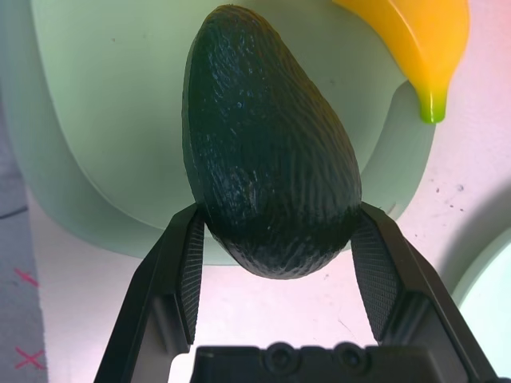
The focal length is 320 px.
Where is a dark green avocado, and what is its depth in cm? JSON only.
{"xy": [272, 167], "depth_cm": 9.0}
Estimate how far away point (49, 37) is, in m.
0.152
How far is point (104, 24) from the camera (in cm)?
15.1
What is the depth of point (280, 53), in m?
0.099
